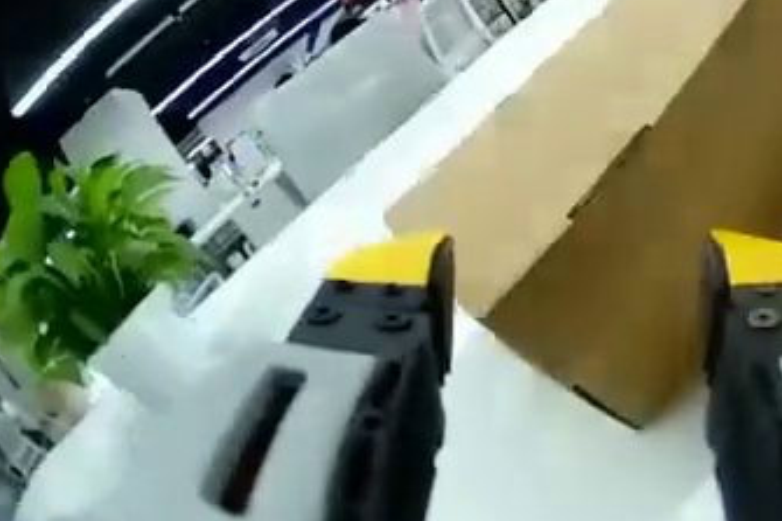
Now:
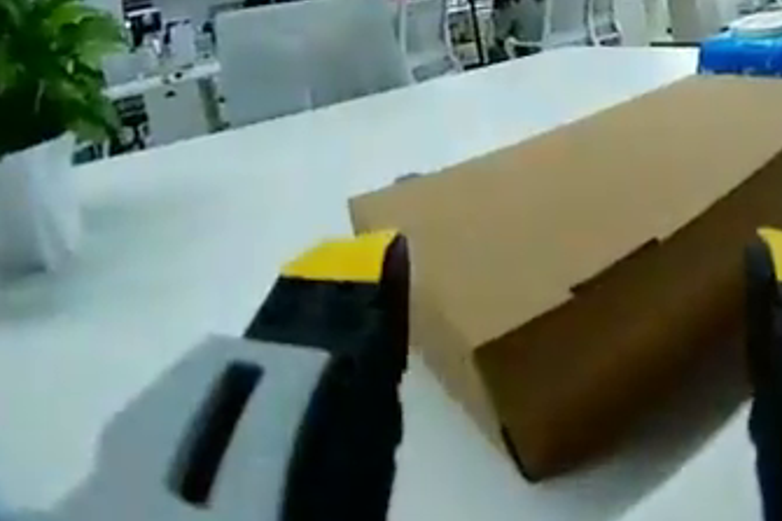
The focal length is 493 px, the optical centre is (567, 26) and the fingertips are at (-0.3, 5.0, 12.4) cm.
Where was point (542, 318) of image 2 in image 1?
[553, 251]
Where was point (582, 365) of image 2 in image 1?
[628, 285]
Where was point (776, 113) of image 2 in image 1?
out of view
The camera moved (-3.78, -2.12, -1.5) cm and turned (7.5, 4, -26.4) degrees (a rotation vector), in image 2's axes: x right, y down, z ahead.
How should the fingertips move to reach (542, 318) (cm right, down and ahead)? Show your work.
Same point in image 1: (553, 251)
Lens distortion: large, but it mostly cancels out here
With the camera's turn undone = (553, 251) rotated by (-7.5, -4, 26.4) degrees = (395, 294)
Disparity in x = 395 - 542 = -147 px
Pixels from centre = 395 - 567 = -172 px
Depth = (focal length × move right - pixels from centre × move ahead) / disparity = (493 × (-3.78) - (-172) × (-1.5)) / (-147) = (-1863.54 - 258) / (-147) = -2121.54 / (-147) = 14.4 cm
Right of the camera ≈ -0.8 cm
Down from the camera ≈ 9.8 cm
From the fingertips = (right, down, depth) - fingertips = (-0.8, 9.8, 14.4) - (-0.3, 5.0, 12.4) = (-0.5, 4.8, 2.0) cm
Would closing now pinch that exact spot? no
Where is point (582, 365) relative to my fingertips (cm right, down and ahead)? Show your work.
Same point in image 1: (628, 285)
Lens distortion: large, but it mostly cancels out here
With the camera's turn undone = (628, 285) rotated by (-7.5, -4, 26.4) degrees = (451, 365)
Disparity in x = 451 - 582 = -131 px
Pixels from centre = 451 - 567 = -116 px
Depth = (focal length × move right - pixels from centre × move ahead) / disparity = (493 × (-3.78) - (-116) × (-1.5)) / (-131) = (-1863.54 - 174) / (-131) = -2037.54 / (-131) = 15.6 cm
Right of the camera ≈ 0.6 cm
Down from the camera ≈ 13.0 cm
From the fingertips = (right, down, depth) - fingertips = (0.6, 13.0, 15.6) - (-0.3, 5.0, 12.4) = (0.9, 8.0, 3.2) cm
Would closing now pinch that exact spot? no
